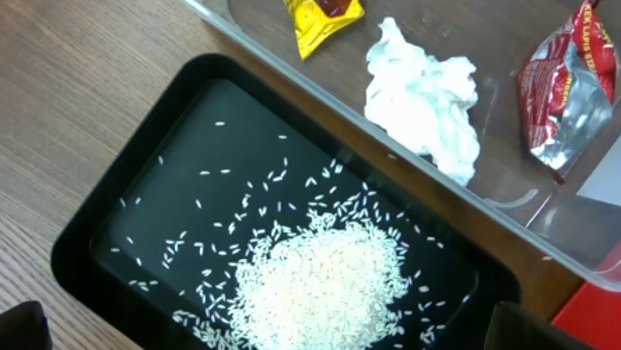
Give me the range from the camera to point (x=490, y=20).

About 33.7 centimetres.

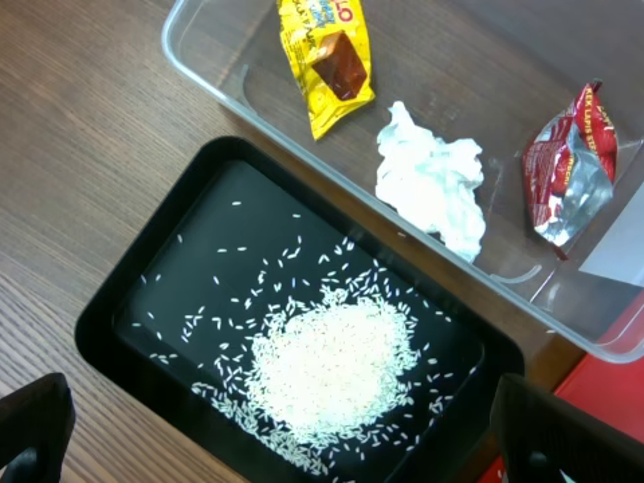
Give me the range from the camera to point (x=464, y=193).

About 30.7 centimetres.

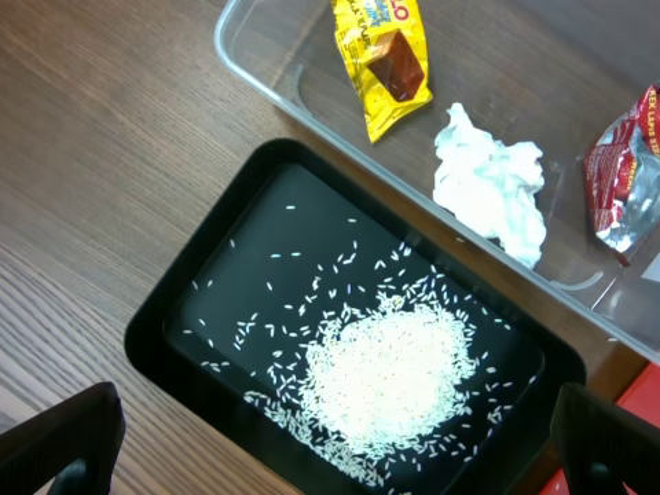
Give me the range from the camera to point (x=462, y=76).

About 32.4 centimetres.

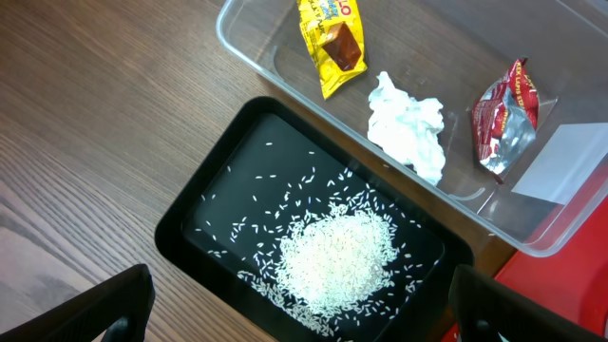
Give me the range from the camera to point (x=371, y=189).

About 32.9 centimetres.

